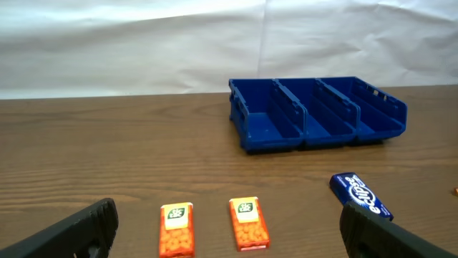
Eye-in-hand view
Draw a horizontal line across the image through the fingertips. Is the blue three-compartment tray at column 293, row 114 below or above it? above
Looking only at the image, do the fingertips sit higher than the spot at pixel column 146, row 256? yes
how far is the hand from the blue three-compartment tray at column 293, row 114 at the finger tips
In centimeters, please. 33.3 cm
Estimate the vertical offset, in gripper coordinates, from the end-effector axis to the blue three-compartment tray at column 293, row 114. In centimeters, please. down 8.1 cm
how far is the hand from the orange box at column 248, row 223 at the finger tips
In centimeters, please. 19.4 cm
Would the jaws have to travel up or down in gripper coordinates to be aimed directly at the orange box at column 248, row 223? down
